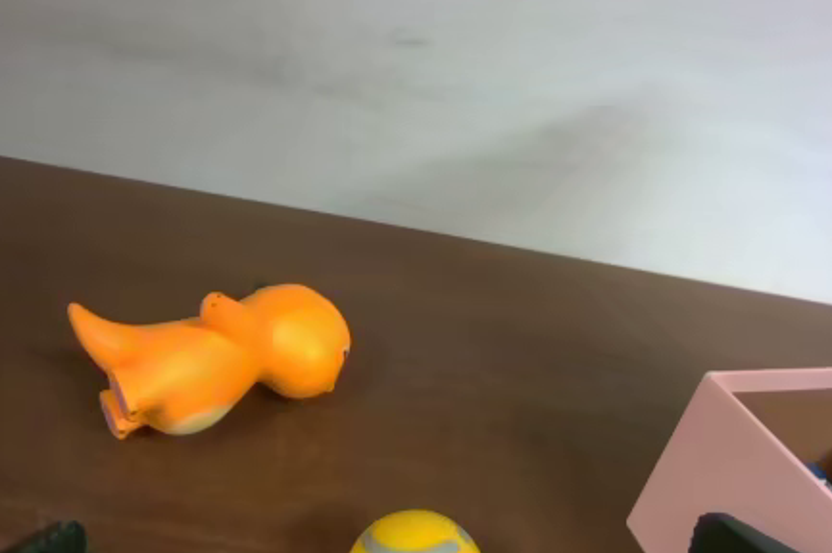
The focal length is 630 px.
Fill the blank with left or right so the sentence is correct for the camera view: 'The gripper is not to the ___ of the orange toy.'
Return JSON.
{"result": "left"}
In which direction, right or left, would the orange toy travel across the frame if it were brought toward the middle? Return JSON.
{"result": "right"}
